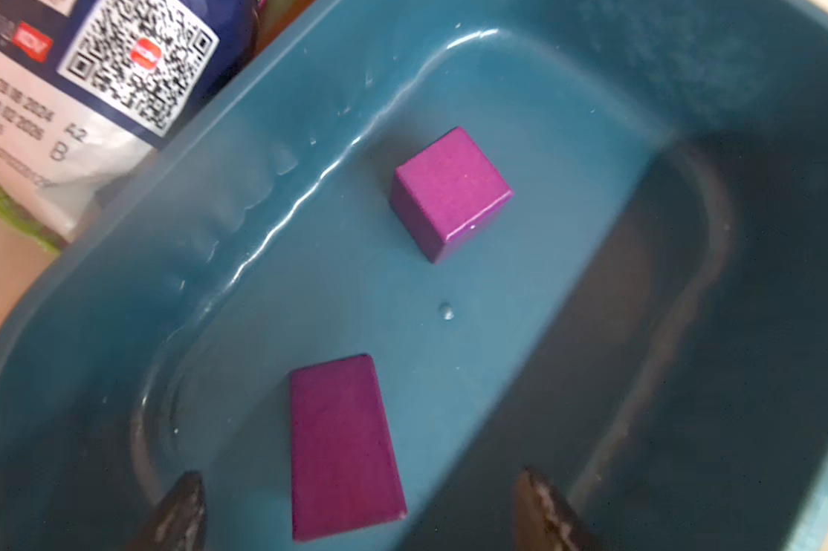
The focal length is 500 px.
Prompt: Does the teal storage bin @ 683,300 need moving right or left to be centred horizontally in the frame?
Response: Left.

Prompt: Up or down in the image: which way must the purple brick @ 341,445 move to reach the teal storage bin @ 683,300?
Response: Up.

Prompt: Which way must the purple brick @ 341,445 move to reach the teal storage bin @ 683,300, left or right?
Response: Right.

